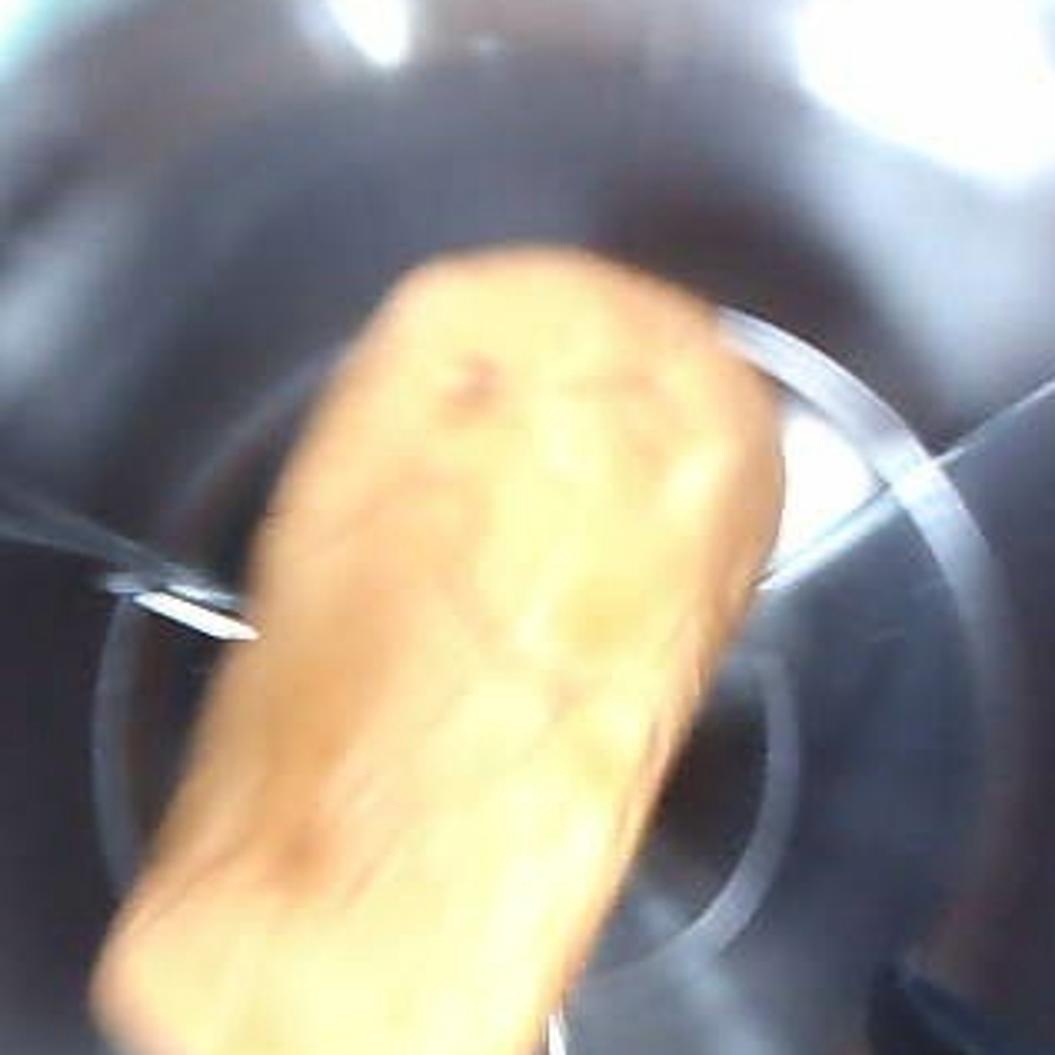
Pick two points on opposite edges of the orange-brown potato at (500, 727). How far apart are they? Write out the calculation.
Real size ≈ 4.3 cm
Edges: (249, 616), (660, 798)
Size in pixels = √((660 - 249)² + (798 - 616)²) = 449 px
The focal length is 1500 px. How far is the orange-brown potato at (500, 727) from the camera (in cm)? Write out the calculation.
Distance from the camera = focal length · real size / size in pixels = 1500 · 4.3 / 449 = 14.4 cm
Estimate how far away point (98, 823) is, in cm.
19.4
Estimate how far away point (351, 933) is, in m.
0.134
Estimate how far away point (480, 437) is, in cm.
13.7
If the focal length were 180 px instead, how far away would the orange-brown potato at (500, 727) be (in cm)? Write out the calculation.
Distance from the camera = focal length · real size / size in pixels = 180 · 4.3 / 449 = 1.7 cm
